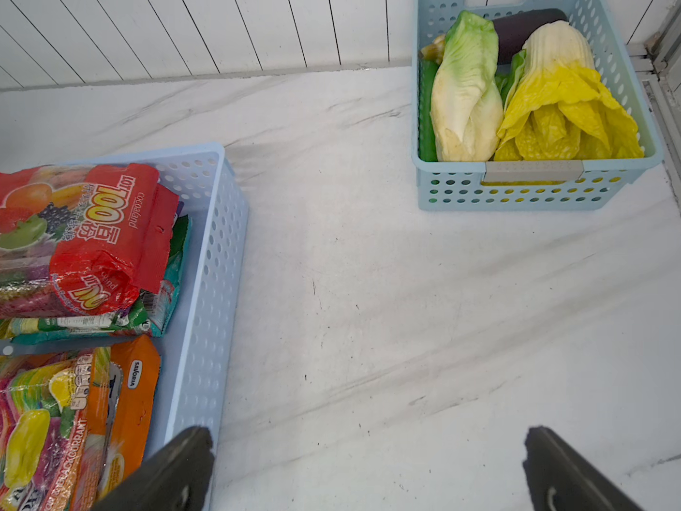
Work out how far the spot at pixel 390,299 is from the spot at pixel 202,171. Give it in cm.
24.2

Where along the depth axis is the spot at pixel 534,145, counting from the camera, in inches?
12.4

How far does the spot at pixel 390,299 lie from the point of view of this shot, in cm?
32.6

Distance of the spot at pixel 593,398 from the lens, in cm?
26.1

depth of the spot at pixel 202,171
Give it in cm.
37.1

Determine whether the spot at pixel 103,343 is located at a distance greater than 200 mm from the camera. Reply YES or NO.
YES

